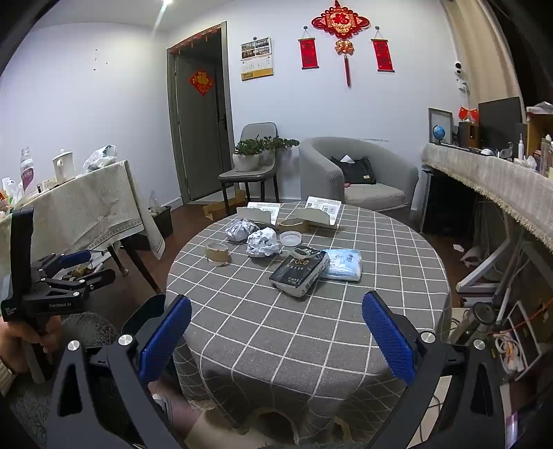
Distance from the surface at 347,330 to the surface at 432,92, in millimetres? 1918
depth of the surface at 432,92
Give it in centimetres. 106.8
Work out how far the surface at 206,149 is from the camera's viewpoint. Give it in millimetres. 2562
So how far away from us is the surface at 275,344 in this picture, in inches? 7.7
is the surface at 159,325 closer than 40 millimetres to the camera no
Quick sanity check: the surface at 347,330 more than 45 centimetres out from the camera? no
